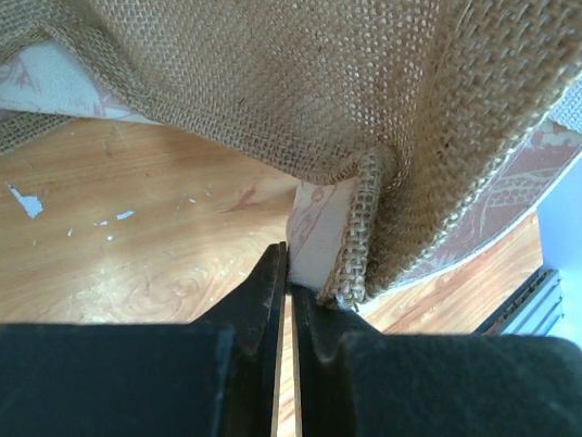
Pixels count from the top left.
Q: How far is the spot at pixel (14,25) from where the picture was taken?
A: 15.1 cm
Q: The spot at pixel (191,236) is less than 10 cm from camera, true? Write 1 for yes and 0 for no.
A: 0
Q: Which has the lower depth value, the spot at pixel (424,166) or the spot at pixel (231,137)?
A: the spot at pixel (424,166)
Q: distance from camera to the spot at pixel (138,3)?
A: 12.8 cm
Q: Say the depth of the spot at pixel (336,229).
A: 11.1 cm
